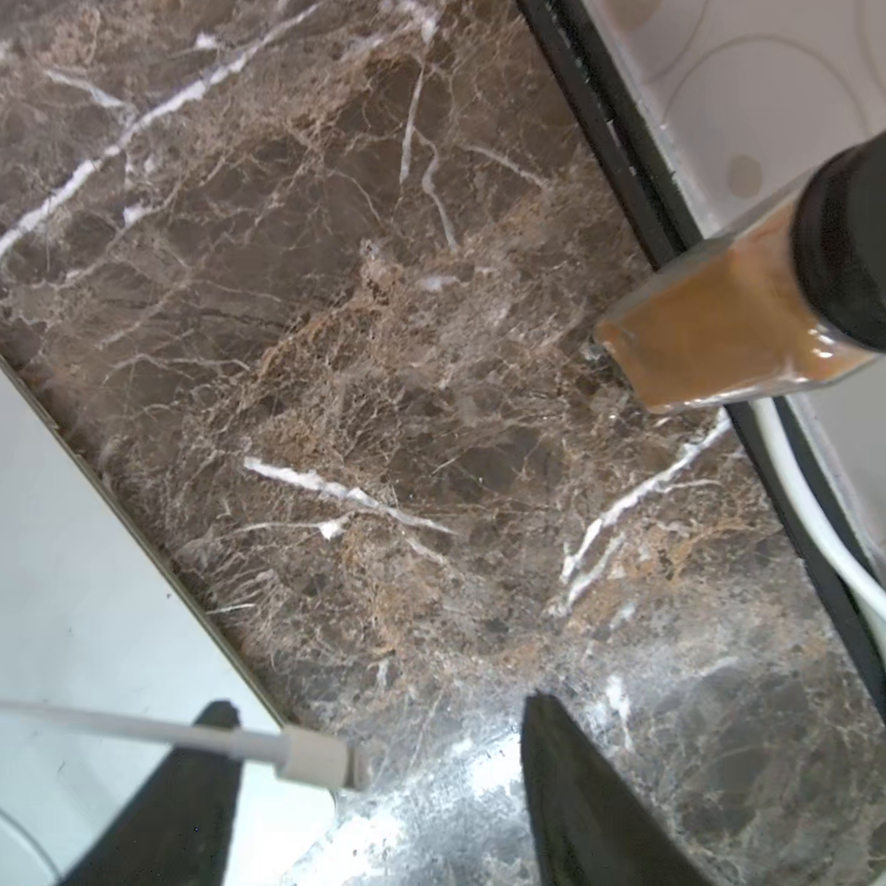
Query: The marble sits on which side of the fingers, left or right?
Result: left
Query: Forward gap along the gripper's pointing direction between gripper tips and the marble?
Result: about 15.6 centimeters
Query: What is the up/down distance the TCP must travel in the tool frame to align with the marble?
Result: up by 7.2 centimeters
